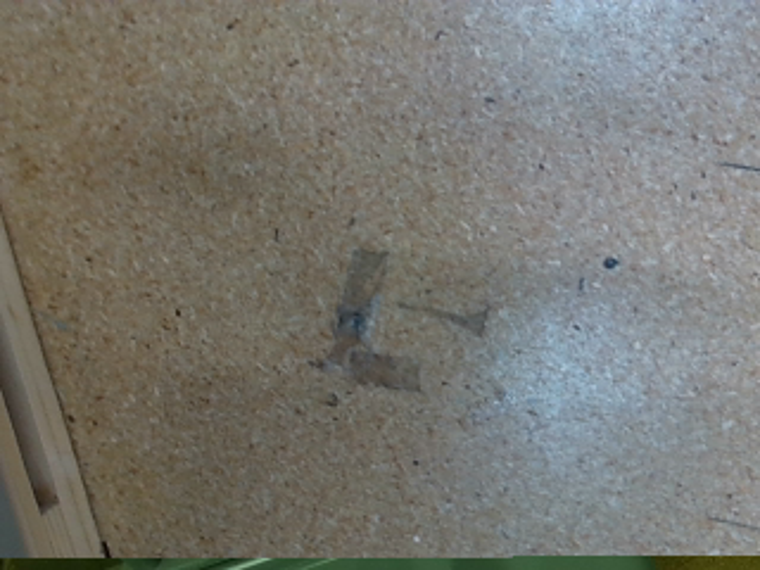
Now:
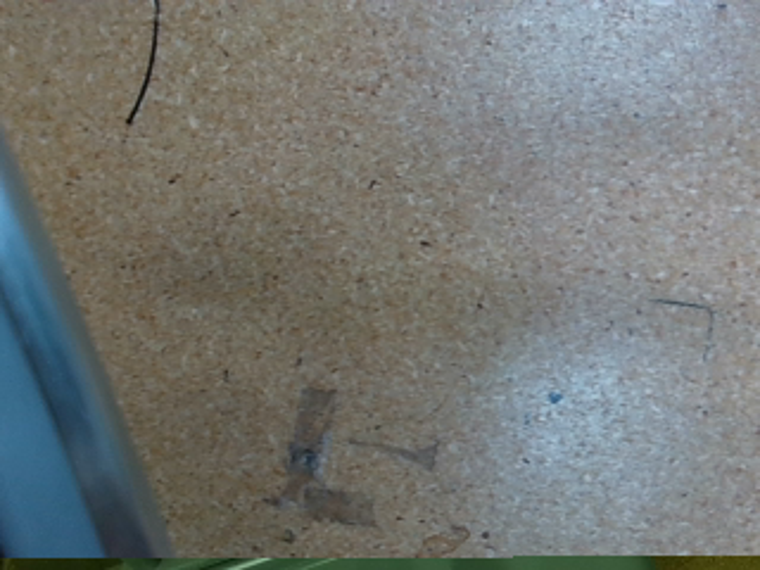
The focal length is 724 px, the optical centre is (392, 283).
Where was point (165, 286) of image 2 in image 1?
[217, 139]
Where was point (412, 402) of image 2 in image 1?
[465, 266]
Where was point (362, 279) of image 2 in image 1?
[422, 136]
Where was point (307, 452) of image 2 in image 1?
[355, 315]
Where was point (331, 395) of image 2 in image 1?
[383, 257]
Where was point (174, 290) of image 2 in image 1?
[227, 144]
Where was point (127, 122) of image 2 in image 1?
out of view
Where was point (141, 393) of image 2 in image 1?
[189, 250]
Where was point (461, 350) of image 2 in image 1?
[519, 212]
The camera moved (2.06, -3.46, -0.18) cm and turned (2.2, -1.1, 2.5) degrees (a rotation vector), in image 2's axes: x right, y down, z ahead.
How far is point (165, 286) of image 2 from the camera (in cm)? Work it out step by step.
Same point in image 1: (217, 139)
Lens distortion: small
Without the rotation = (217, 139) rotated by (-2.2, 1.1, -2.5) degrees = (227, 176)
Disparity in y = 176 - 286 = -110 px
Pixels from centre = 176 - 283 = -107 px
Depth = (focal length × move down - pixels from centre × move ahead) / disparity = (724 × (-3.46) - (-107) × (-0.18)) / (-110) = (-2505.04 - 19.26) / (-110) = -2524.3 / (-110) = 22.9 cm
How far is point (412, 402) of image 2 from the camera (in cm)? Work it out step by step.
Same point in image 1: (465, 266)
Lens distortion: small
Without the rotation = (465, 266) rotated by (-2.2, 1.1, -2.5) degrees = (479, 290)
Disparity in y = 290 - 402 = -112 px
Pixels from centre = 290 - 283 = 7 px
Depth = (focal length × move down - pixels from centre × move ahead) / disparity = (724 × (-3.46) - 7 × (-0.18)) / (-112) = (-2505.04 - (-1.26)) / (-112) = -2503.78 / (-112) = 22.4 cm
